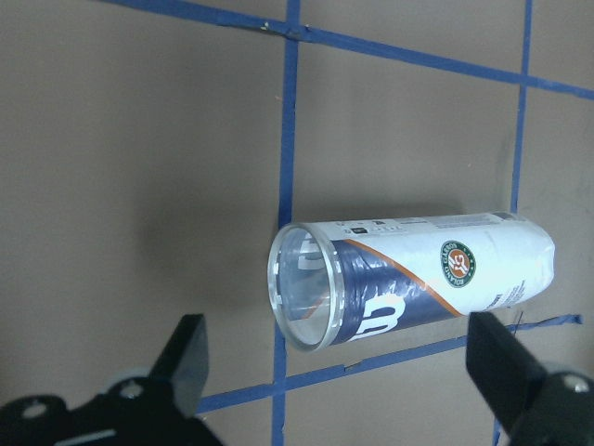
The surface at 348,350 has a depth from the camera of 330 millimetres.
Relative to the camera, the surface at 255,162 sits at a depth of 279 millimetres.
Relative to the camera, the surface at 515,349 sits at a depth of 119 millimetres.
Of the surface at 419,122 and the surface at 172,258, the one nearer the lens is the surface at 172,258.
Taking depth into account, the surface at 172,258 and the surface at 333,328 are 104 millimetres apart.
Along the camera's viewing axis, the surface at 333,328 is 231 millimetres out.
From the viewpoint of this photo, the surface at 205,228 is 266 millimetres away.
